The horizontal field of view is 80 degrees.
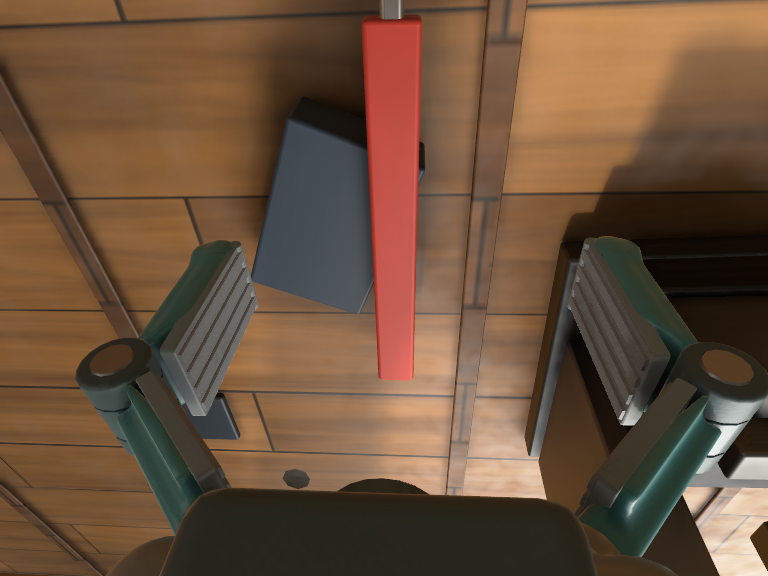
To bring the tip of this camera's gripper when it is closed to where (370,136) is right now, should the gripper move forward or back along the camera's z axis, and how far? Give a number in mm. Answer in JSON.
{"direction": "forward", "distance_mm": 35}

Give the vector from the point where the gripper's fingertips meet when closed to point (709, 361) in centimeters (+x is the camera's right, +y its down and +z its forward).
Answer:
(5.5, 1.9, -5.0)

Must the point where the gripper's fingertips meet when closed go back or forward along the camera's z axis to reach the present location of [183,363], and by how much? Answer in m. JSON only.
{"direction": "back", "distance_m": 0.035}

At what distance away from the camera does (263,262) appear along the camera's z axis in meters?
0.224

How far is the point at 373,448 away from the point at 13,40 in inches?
13.21

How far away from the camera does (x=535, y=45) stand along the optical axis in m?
0.185

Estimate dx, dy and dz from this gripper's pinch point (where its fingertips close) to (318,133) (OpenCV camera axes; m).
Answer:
(-0.034, -0.057, 0.046)

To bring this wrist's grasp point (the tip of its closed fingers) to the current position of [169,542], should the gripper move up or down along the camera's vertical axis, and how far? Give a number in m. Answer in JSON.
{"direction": "down", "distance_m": 0.036}

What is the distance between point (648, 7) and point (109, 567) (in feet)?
2.529

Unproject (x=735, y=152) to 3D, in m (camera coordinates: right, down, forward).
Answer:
(0.160, -0.062, 0.207)

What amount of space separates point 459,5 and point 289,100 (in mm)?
81

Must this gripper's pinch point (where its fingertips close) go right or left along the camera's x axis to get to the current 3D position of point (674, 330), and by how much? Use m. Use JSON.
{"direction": "right", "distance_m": 0.053}

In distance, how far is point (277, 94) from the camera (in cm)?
20.3

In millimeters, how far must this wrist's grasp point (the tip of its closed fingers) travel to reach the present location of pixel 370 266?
87

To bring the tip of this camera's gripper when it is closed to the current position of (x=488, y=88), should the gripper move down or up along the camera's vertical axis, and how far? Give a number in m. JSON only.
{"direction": "up", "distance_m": 0.079}

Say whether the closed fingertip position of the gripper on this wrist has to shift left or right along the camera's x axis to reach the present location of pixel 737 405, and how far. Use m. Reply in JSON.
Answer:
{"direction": "right", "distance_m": 0.056}

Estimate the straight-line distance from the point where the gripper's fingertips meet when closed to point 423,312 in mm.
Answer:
145

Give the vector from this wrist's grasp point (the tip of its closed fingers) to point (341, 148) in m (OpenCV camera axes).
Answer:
(-0.025, -0.052, 0.049)

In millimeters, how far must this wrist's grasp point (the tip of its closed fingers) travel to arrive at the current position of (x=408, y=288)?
80

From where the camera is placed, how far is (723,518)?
1.357 ft
